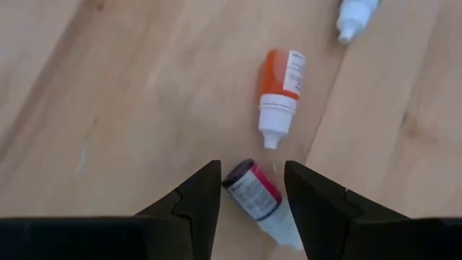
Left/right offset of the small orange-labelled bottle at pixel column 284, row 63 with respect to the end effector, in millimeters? 14 mm to the right
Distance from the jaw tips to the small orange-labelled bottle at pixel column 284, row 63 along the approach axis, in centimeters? about 1.8 cm
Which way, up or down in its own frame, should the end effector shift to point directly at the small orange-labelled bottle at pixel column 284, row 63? up
